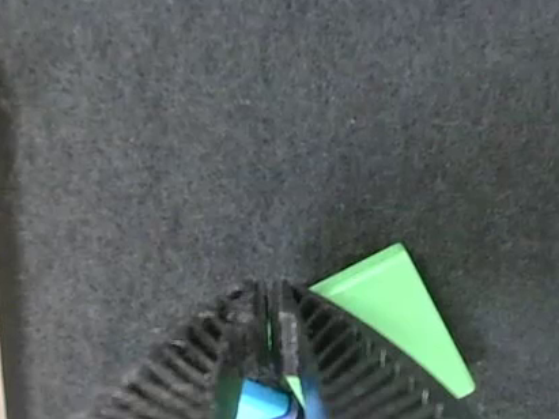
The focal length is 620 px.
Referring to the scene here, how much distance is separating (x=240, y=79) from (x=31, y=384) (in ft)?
0.279

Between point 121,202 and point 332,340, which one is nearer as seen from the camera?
point 332,340

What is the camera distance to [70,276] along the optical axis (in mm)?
140

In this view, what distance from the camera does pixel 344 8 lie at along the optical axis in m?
0.122

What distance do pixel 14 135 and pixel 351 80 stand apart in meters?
0.071

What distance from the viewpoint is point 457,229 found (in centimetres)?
12.9

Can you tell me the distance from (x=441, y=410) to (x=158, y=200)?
7.3cm

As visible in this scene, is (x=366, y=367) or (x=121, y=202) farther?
(x=121, y=202)

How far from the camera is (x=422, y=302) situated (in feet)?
0.394

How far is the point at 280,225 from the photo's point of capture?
0.133 metres

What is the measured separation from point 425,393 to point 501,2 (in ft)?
0.250

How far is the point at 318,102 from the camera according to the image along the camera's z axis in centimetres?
12.6

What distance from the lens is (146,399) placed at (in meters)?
0.095

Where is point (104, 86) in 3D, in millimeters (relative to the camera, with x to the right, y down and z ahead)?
(-36, -25, 130)

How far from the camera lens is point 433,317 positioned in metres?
0.120

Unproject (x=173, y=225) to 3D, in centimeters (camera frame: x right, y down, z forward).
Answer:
(-2.3, 0.3, 13.5)
